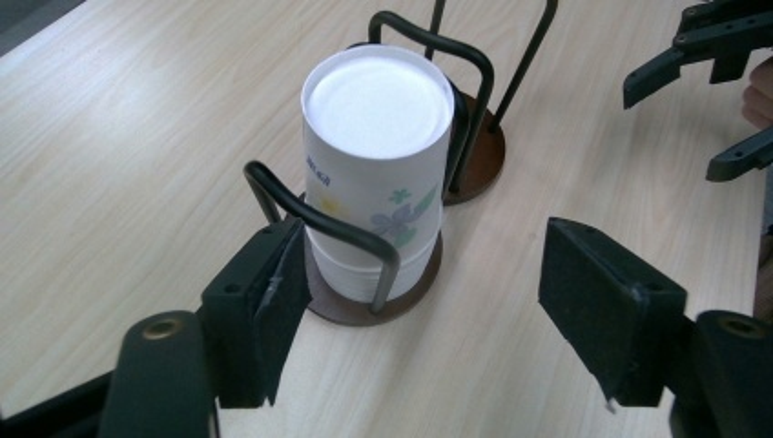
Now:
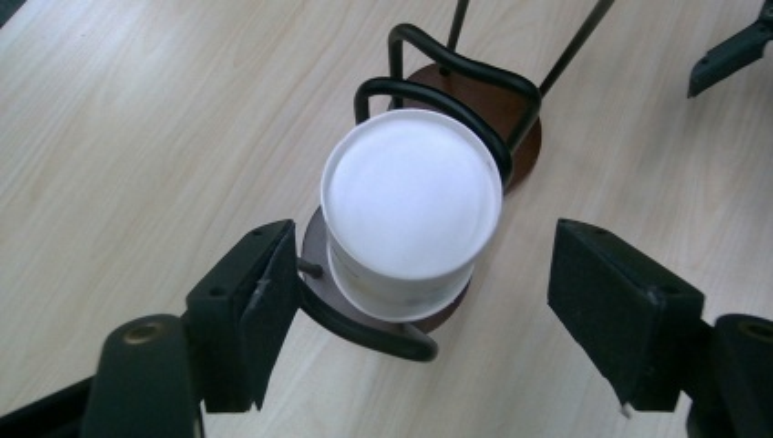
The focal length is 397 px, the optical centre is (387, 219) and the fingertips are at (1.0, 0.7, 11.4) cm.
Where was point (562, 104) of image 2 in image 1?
[524, 127]
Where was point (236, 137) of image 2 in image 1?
[227, 139]
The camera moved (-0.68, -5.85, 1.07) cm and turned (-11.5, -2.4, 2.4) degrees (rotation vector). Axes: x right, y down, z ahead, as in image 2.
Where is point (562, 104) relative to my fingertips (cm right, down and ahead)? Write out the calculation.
Same point in image 1: (524, 127)
Lens distortion: small
Without the rotation = (524, 127) rotated by (11.5, 2.4, -2.4) degrees = (548, 29)
Disparity in y = 29 - 104 = -75 px
Pixels from centre = 29 - 219 = -190 px
Depth = (focal length * move down - pixels from centre * move ahead) / disparity = (397 * (-5.85) - (-190) * 1.07) / (-75) = (-2322.45 - (-203.3)) / (-75) = -2119.15 / (-75) = 28.3 cm
Right of the camera = (x - centre x) * depth / focal length = (562 - 387) * 28.3 / 397 = 12.5 cm
Down from the camera = (y - centre y) * depth / focal length = (104 - 219) * 28.3 / 397 = -8.2 cm
From the fingertips = (right, down, depth) - fingertips = (12.5, -8.2, 28.3) - (1.0, 0.7, 11.4) = (11.5, -8.9, 16.9) cm
Between the fingers? no
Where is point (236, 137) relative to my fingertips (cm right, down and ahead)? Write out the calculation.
Same point in image 1: (227, 139)
Lens distortion: small
Without the rotation = (227, 139) rotated by (11.5, 2.4, -2.4) degrees = (232, 60)
Disparity in y = 60 - 137 = -77 px
Pixels from centre = 60 - 219 = -159 px
Depth = (focal length * move down - pixels from centre * move ahead) / disparity = (397 * (-5.85) - (-159) * 1.07) / (-77) = (-2322.45 - (-170.13)) / (-77) = -2152.32 / (-77) = 28.0 cm
Right of the camera = (x - centre x) * depth / focal length = (236 - 387) * 28.0 / 397 = -10.6 cm
Down from the camera = (y - centre y) * depth / focal length = (137 - 219) * 28.0 / 397 = -5.8 cm
From the fingertips = (right, down, depth) - fingertips = (-10.6, -5.8, 28.0) - (1.0, 0.7, 11.4) = (-11.6, -6.5, 16.6) cm
Between the fingers? no
